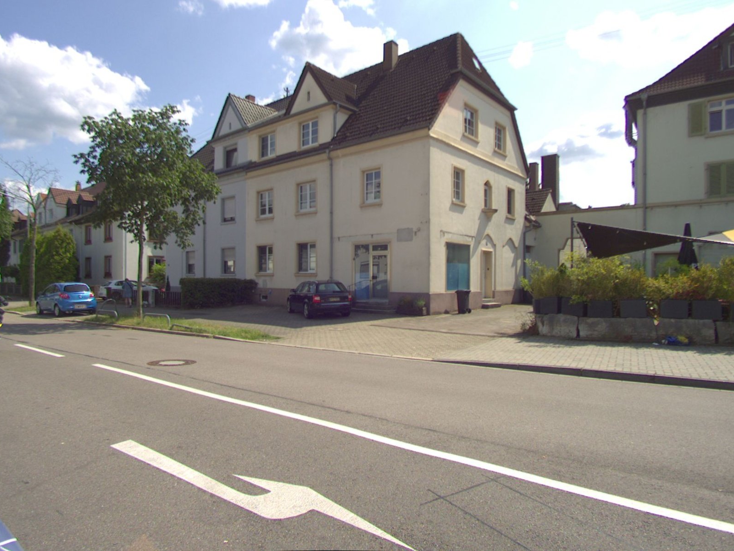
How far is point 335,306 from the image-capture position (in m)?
16.8

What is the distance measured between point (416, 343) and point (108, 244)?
116 feet

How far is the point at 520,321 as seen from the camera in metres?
16.4

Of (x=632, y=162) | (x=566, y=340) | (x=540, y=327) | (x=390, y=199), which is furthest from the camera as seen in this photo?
(x=632, y=162)

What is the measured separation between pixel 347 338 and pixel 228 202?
1726cm

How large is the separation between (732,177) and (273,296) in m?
22.7

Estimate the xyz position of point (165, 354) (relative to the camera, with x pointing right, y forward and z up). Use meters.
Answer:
(-4.27, 9.40, -1.62)

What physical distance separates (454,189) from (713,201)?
13.0 meters

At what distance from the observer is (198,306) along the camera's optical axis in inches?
885

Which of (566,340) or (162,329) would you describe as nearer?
(566,340)

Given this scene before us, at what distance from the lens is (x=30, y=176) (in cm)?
2167

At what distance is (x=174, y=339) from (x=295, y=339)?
11.1ft

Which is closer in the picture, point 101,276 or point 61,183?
point 61,183

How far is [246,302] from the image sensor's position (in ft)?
83.0

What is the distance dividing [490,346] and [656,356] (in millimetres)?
3227

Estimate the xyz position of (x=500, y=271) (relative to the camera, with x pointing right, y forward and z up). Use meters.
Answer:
(6.70, 23.65, 0.19)

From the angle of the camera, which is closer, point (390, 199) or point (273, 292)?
point (390, 199)

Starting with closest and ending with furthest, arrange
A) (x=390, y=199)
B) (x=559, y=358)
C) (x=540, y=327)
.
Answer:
(x=559, y=358) < (x=540, y=327) < (x=390, y=199)

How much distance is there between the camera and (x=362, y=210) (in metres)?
20.3

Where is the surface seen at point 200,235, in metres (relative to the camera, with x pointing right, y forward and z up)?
(-10.57, 28.38, 2.48)

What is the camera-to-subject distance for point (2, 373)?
23.0ft

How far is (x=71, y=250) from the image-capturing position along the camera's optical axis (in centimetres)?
3416

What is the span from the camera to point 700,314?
34.8 feet
